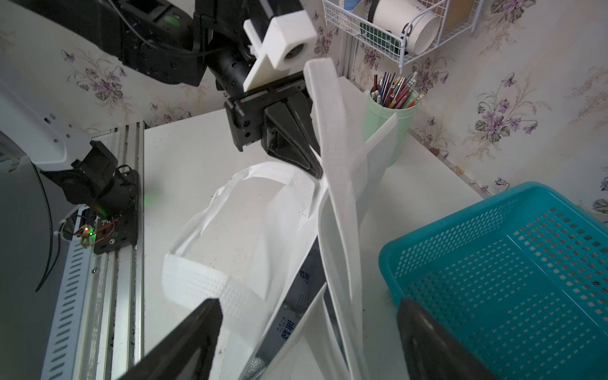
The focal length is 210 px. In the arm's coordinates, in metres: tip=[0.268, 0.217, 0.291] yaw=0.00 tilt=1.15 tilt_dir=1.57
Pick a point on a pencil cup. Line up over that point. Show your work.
Pencil cup: at (378, 114)
Where the gripper would land: (307, 356)
Offset right in the picture ≈ 0.144 m
Offset up in the picture ≈ 0.368 m
Picture right, in the arm's axes = (cos(yaw), sin(yaw)) = (cos(0.00), sin(0.00)) = (1.000, 0.000)
Picture up, in the arm's axes = (-sin(yaw), cos(yaw)) = (0.000, 1.000)
Move = offset right × picture right + offset up × picture up = 0.144 × (1.000, 0.000) + 0.368 × (0.000, 1.000) = (0.144, 0.368) m
New position = tip + move = (0.268, 0.217) + (0.144, 0.368) = (0.412, 0.585) m
Distance to move = √(0.144² + 0.368²) = 0.395 m
Lined up before moving (within 0.02 m)? 0.395 ≥ 0.02, so no
